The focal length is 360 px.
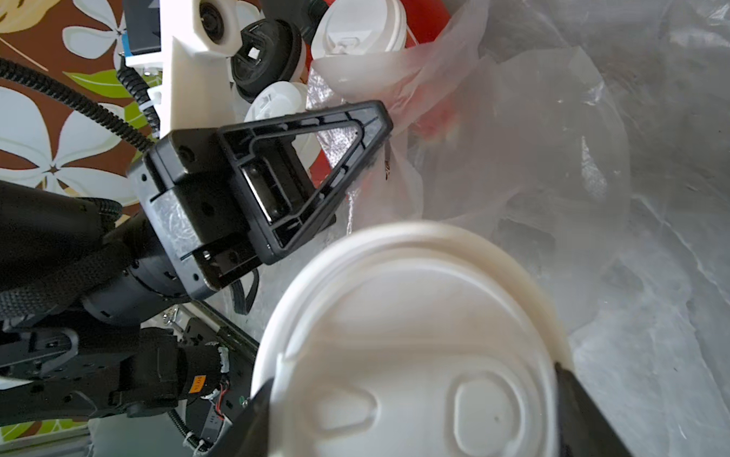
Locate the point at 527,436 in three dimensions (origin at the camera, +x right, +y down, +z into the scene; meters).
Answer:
(0.035, 0.041, 0.079)

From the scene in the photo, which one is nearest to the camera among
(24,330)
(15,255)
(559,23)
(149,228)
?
(15,255)

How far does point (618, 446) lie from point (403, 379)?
0.144ft

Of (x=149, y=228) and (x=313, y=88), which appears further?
(x=313, y=88)

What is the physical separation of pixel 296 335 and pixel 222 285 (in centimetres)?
9.3

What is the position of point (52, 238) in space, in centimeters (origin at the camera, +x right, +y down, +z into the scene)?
(-14.6, 0.3, 18.6)

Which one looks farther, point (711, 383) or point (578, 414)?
point (711, 383)

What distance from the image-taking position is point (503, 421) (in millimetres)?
80

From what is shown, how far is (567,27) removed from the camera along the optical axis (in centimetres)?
36.2

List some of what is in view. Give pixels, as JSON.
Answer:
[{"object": "transparent plastic carrier bag", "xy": [526, 159]}]

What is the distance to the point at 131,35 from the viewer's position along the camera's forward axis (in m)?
0.190

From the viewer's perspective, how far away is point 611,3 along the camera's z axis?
0.339 meters

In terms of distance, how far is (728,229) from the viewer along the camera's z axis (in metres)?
0.266

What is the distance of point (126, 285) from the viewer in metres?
0.218

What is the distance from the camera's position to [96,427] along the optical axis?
0.734m

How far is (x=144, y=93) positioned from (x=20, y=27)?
53.2 cm

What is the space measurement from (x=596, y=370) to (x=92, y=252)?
1.200 feet

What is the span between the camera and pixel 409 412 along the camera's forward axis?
0.274 feet
